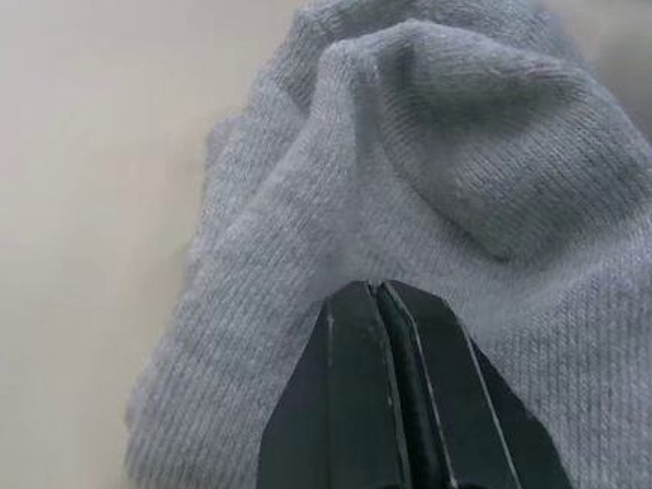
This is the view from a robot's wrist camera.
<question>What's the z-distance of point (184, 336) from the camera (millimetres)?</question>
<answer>85 mm</answer>
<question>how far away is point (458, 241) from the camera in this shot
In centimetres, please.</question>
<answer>11.7 cm</answer>
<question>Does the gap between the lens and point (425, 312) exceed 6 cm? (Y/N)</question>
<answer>Y</answer>
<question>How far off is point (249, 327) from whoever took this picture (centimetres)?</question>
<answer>8.6 cm</answer>
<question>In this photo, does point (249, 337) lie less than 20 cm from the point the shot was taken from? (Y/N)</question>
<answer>Y</answer>
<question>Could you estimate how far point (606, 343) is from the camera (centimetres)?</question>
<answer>8.8 cm</answer>
